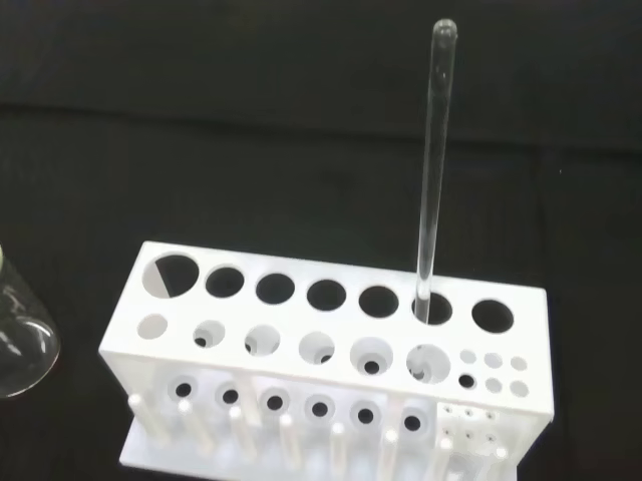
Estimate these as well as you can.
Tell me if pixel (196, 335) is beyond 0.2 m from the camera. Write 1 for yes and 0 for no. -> 1
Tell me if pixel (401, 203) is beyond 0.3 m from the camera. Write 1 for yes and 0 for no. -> 1
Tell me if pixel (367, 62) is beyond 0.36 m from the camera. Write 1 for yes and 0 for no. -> 1
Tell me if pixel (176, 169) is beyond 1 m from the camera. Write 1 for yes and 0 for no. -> 0
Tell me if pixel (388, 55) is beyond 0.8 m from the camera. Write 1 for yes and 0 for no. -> 0
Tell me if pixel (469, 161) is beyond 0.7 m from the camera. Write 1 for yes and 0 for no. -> 0
